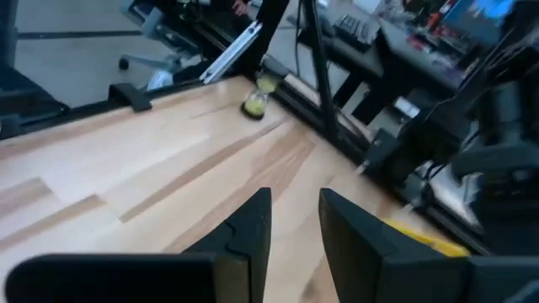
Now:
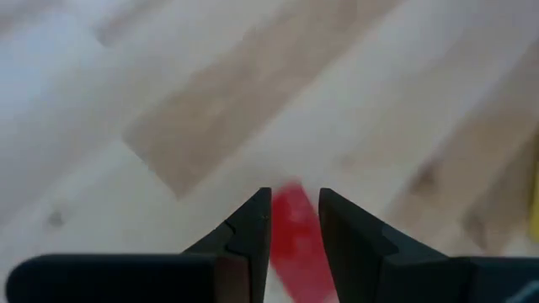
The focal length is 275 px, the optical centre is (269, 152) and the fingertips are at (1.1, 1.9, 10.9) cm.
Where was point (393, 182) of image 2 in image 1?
[293, 291]
